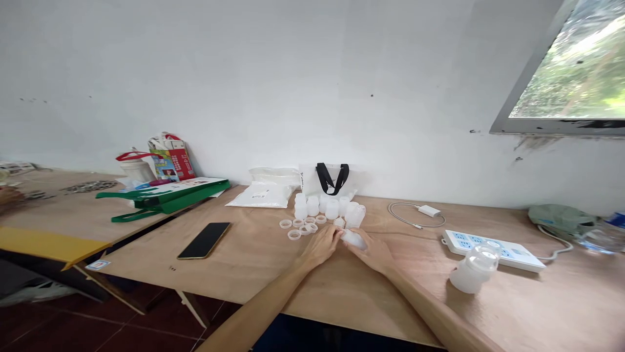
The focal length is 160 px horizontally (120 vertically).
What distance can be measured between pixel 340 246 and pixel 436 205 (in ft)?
1.96

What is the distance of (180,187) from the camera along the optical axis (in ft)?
2.35

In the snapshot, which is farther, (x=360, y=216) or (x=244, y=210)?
(x=244, y=210)

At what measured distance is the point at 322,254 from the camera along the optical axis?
1.295ft

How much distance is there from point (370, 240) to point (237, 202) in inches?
23.31

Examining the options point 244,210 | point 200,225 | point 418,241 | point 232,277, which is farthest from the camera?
point 244,210

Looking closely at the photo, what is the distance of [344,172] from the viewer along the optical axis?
0.61 meters

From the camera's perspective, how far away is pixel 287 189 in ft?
2.52

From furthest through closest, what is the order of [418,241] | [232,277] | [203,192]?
[203,192], [418,241], [232,277]

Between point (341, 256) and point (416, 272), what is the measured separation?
0.634ft

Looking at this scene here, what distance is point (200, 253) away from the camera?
449 mm

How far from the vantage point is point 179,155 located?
0.83 m

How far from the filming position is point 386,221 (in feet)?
2.02

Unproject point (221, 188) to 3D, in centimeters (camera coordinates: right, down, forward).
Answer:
(-52.2, 7.7, 85.0)

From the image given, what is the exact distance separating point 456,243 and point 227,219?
31.05 inches

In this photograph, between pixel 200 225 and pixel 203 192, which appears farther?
pixel 203 192

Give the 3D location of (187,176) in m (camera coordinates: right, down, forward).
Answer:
(-0.734, -0.009, 0.882)

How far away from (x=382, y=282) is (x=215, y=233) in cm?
53.1

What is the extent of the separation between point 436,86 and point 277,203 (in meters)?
0.86

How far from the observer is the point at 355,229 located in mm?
449

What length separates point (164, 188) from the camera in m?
0.70

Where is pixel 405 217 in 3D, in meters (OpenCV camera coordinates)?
(0.365, 0.217, 0.643)

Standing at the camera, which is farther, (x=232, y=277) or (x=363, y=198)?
(x=363, y=198)
